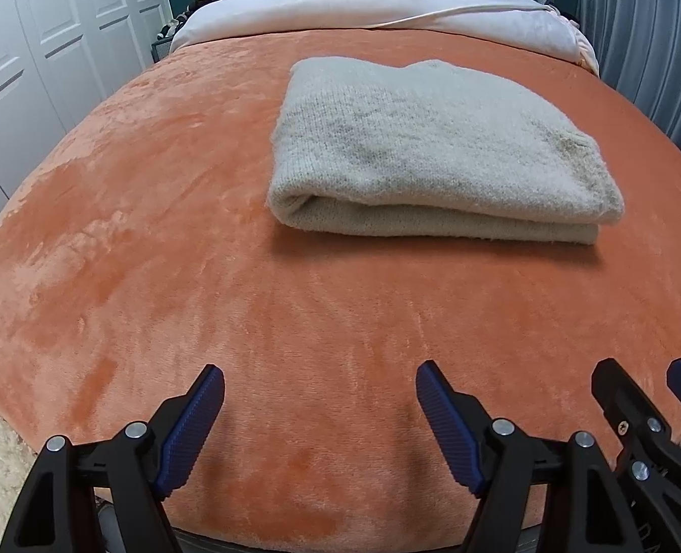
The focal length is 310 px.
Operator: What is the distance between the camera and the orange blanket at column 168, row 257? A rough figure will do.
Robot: About 19 cm from the camera.
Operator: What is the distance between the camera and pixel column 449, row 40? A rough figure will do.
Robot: About 64 cm from the camera.
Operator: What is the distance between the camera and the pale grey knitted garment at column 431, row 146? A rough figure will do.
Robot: About 17 cm from the camera.
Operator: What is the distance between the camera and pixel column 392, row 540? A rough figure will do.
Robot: About 10 cm from the camera.
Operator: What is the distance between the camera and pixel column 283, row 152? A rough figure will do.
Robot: About 17 cm from the camera.
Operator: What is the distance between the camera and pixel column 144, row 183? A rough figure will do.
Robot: About 24 cm from the camera.
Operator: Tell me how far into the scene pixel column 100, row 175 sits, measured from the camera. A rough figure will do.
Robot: About 26 cm from the camera.
